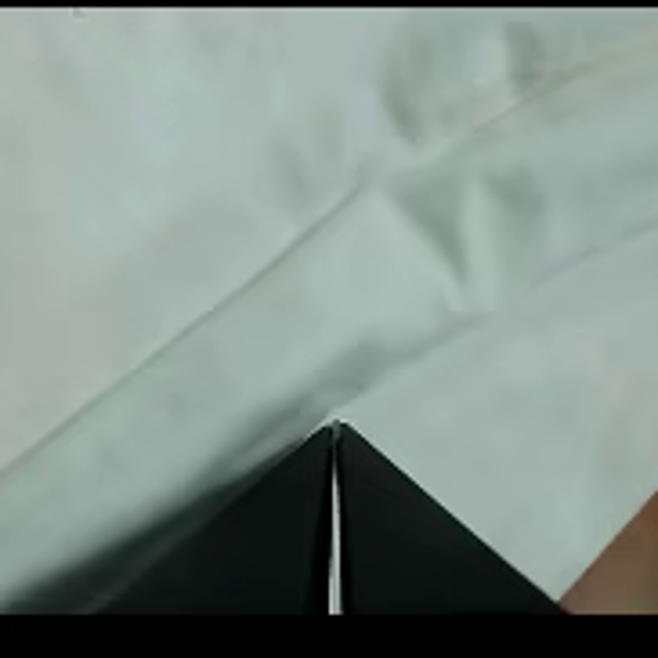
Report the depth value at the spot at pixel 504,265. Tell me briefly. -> Close to 22.1 centimeters.
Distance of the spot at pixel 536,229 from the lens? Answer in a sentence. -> I'd say 22.5 centimeters.
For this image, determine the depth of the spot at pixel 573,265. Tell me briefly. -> Approximately 23.6 centimeters.
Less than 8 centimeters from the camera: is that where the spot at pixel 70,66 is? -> no
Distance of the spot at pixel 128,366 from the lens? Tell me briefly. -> 16.8 centimeters or so.
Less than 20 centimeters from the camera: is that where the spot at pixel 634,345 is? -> no
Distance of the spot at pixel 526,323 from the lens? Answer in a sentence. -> It's 23.0 centimeters away.
